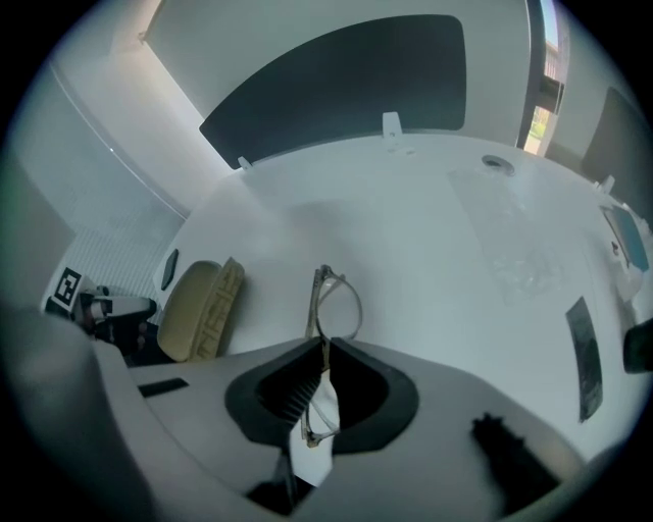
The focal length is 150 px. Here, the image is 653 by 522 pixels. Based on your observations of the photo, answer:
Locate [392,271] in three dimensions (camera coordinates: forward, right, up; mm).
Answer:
(149, 65, -11)

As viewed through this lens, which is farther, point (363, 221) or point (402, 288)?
point (363, 221)

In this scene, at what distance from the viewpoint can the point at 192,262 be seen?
0.324 meters

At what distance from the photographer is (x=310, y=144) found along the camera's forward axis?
1.253 feet

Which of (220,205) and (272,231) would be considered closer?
(272,231)

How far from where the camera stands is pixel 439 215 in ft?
0.518

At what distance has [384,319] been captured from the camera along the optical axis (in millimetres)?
130

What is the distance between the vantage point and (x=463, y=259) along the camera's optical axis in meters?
0.126

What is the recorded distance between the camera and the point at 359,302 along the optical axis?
14.0cm

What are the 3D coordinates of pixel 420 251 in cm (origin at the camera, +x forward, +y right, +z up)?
(14.7, 9.7, 1.0)

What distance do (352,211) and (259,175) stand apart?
384 mm

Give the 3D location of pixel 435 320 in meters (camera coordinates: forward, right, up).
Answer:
(0.114, 0.093, -0.052)

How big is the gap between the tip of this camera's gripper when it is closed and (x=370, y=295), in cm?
6.5

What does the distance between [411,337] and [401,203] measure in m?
0.161

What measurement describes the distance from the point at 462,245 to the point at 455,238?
0.036 ft

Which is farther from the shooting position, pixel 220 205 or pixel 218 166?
pixel 218 166

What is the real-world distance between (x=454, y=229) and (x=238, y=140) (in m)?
0.652

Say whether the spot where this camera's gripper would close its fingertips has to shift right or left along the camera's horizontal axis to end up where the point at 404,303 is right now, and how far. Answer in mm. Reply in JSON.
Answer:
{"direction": "right", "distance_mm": 77}

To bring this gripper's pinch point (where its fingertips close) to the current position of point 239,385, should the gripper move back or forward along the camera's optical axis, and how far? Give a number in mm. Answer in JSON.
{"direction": "back", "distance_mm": 62}

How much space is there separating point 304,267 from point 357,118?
362mm

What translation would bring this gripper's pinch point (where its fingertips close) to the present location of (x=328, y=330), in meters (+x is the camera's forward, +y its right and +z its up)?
(0.037, 0.007, -0.016)

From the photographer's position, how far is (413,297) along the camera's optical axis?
13.0 cm

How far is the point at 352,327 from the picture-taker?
13.5 centimetres

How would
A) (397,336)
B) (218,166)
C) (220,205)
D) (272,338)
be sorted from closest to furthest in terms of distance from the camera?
(397,336) < (272,338) < (220,205) < (218,166)

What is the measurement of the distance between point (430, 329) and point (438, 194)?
0.172 metres

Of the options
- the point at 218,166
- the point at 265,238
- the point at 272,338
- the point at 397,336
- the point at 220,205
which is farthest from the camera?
the point at 218,166

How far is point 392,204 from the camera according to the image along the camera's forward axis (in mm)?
190
